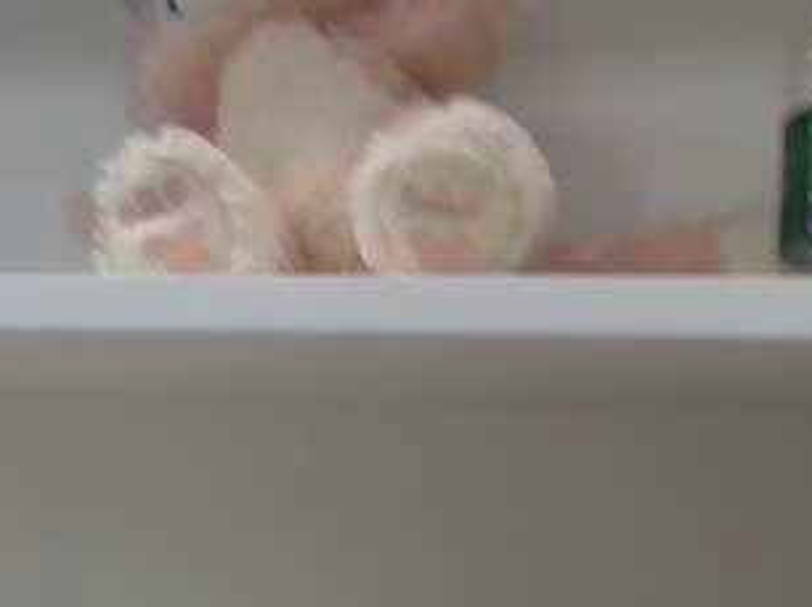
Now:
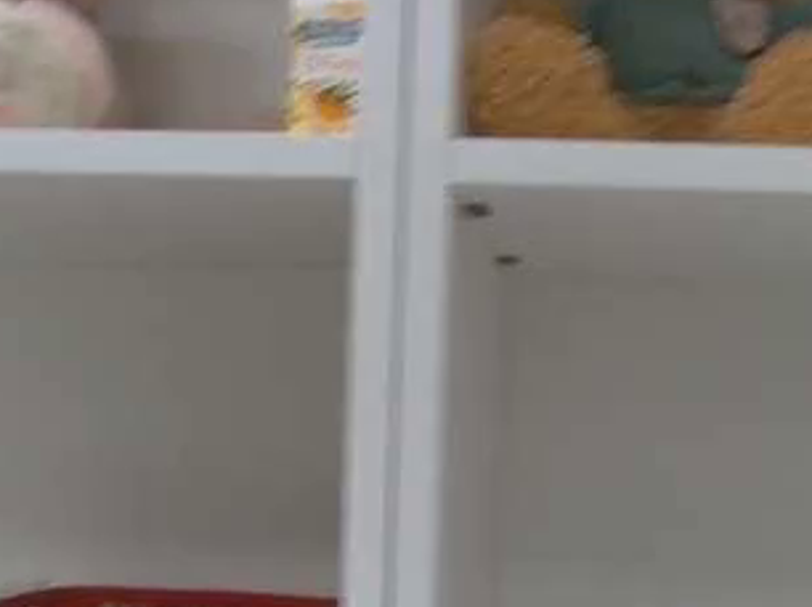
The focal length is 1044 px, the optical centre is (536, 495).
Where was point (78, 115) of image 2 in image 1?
[531, 246]
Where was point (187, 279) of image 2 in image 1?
[545, 419]
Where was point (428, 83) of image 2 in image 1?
out of view
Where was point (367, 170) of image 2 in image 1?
out of view
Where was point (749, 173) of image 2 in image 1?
out of view
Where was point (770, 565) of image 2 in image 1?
out of view
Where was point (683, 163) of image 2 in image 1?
out of view
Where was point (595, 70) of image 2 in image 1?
out of view
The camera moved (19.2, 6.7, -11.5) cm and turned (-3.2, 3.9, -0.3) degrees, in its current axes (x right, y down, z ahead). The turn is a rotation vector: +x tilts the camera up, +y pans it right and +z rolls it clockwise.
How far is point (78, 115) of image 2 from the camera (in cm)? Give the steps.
In image 1: (531, 246)
Lens distortion: small
Corrected for the turn = (531, 246) rotated by (3.2, -3.9, 0.3) degrees = (461, 183)
Shift in x = 461 - 78 = 383 px
Pixels from centre = 461 - 536 = -75 px
Depth = (focal length × move right - pixels from centre × move ahead) / shift = (1044 × 19.2 - (-75) × (-11.5)) / 383 = (20044.8 - 862.5) / 383 = 19182.3 / 383 = 50.1 cm
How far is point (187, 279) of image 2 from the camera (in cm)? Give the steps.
In image 1: (545, 419)
Lens distortion: small
Corrected for the turn = (545, 419) rotated by (3.2, -3.9, 0.3) degrees = (474, 360)
Shift in x = 474 - 187 = 287 px
Pixels from centre = 474 - 536 = -62 px
Depth = (focal length × move right - pixels from centre × move ahead) / shift = (1044 × 19.2 - (-62) × (-11.5)) / 287 = (20044.8 - 713) / 287 = 19331.8 / 287 = 67.4 cm
